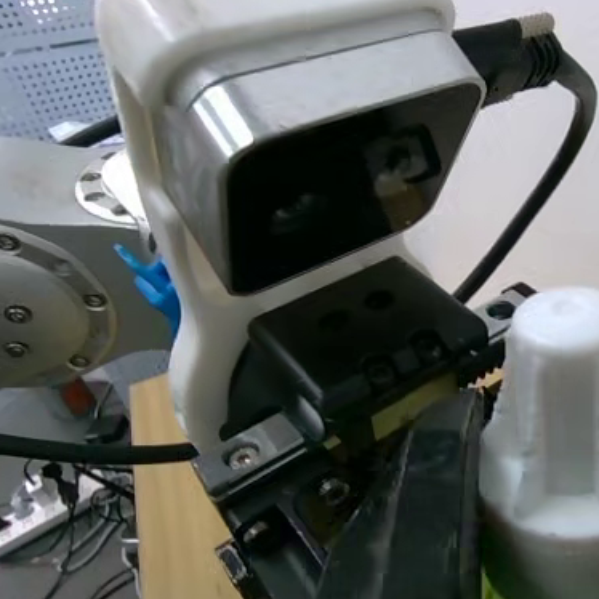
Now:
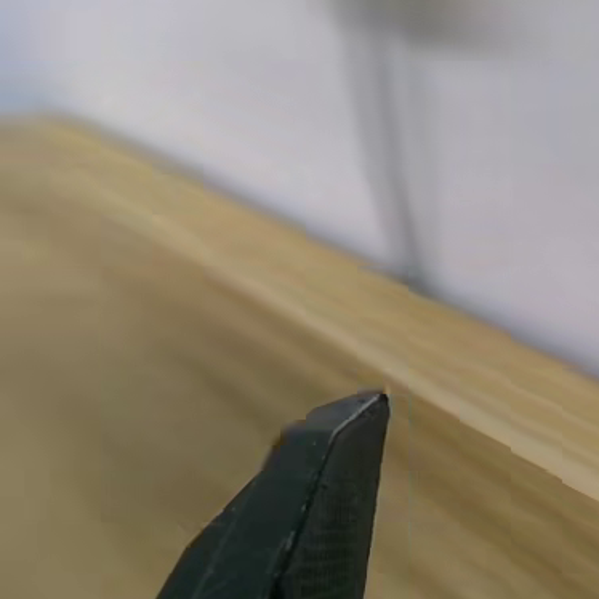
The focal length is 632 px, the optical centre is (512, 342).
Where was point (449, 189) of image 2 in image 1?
out of view
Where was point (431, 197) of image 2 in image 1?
out of view
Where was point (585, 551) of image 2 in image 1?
out of view
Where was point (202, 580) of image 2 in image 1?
on the gripper
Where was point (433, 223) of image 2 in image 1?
out of view
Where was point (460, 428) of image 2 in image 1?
out of view
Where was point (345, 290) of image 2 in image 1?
out of view
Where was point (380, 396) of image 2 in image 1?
on the gripper
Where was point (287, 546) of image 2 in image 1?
on the gripper
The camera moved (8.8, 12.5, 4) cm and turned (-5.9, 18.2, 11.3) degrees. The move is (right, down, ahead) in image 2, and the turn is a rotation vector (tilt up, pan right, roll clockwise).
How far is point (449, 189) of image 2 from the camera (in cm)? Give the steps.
Match in image 1: out of view, so can't triangulate
Depth by eye ≈ 34.5 cm
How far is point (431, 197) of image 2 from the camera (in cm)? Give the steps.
Match in image 1: out of view, so can't triangulate
Depth by eye ≈ 35.8 cm
